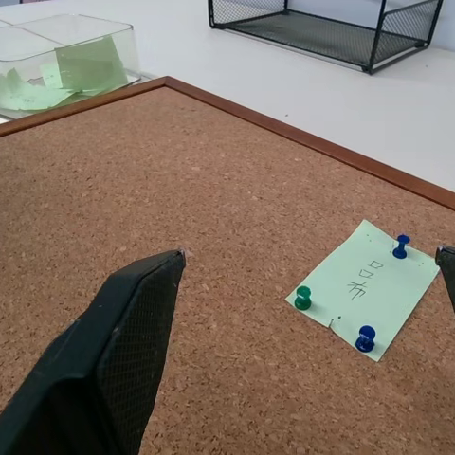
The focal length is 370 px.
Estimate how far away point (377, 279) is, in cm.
19.2
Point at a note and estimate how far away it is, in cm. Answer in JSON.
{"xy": [364, 289], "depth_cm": 18.6}
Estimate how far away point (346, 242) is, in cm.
21.3
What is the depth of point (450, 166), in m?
0.30
